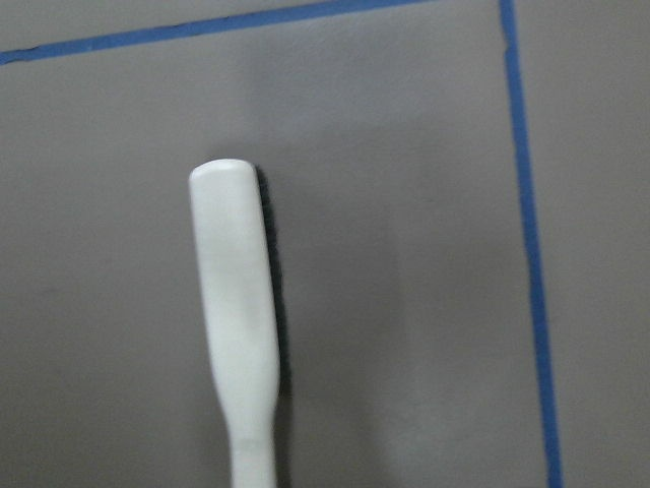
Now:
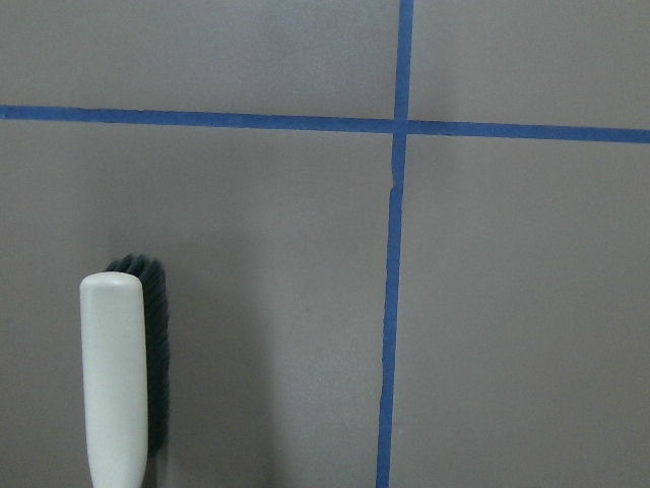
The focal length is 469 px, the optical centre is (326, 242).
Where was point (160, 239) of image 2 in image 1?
[260, 147]
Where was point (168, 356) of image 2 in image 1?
[282, 274]
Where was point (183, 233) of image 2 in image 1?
[283, 137]
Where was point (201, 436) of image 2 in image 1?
[329, 362]
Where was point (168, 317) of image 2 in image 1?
[277, 231]
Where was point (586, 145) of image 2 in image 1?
out of view
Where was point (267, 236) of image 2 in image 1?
[374, 125]
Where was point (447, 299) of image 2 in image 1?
[591, 165]
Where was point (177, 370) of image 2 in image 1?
[293, 289]
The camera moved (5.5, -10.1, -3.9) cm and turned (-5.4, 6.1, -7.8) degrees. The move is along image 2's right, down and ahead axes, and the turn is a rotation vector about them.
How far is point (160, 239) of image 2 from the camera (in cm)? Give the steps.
In image 1: (260, 147)
Lens distortion: small
With the camera's turn undone = (260, 147) rotated by (5.4, -6.1, 7.8) degrees = (223, 86)
Shift in y = 86 - 239 = -153 px
Pixels from centre = 86 - 242 = -156 px
Depth = (focal length · move down - pixels from centre · move ahead) / shift = (469 · (-10.1) - (-156) · (-3.9)) / (-153) = (-4736.9 - 608.4) / (-153) = -5345.3 / (-153) = 34.9 cm
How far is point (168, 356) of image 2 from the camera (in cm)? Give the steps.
In image 1: (282, 274)
Lens distortion: small
With the camera's turn undone = (282, 274) rotated by (5.4, -6.1, 7.8) degrees = (230, 220)
Shift in y = 220 - 356 = -136 px
Pixels from centre = 220 - 242 = -22 px
Depth = (focal length · move down - pixels from centre · move ahead) / shift = (469 · (-10.1) - (-22) · (-3.9)) / (-136) = (-4736.9 - 85.8) / (-136) = -4822.7 / (-136) = 35.5 cm
